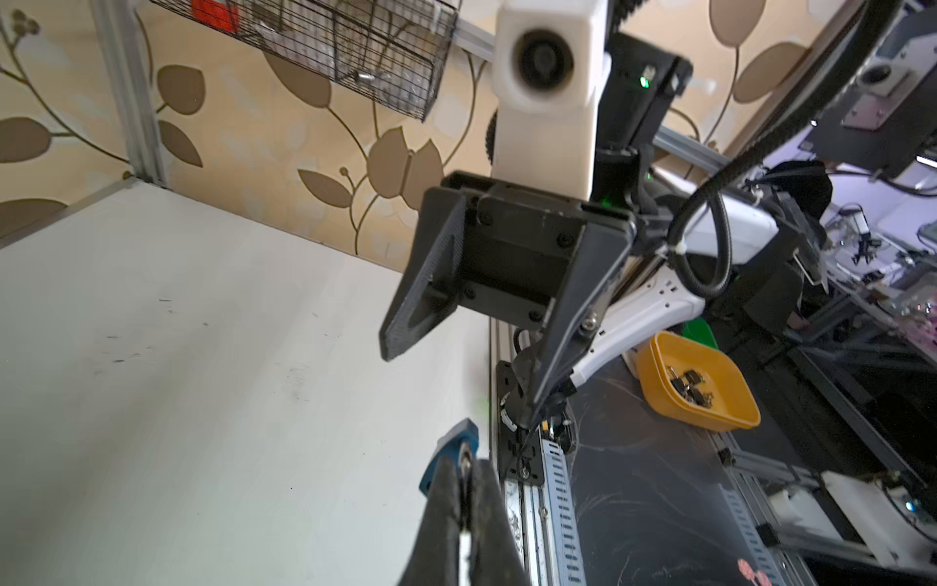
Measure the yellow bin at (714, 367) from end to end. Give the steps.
Real size ≈ 25.5 cm
Edge pixels: (637, 363), (756, 406)
Size in pixels = √((756 - 637)² + (406 - 363)²) = 127 px
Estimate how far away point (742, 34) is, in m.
0.49
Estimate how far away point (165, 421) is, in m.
0.37
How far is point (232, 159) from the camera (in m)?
0.64
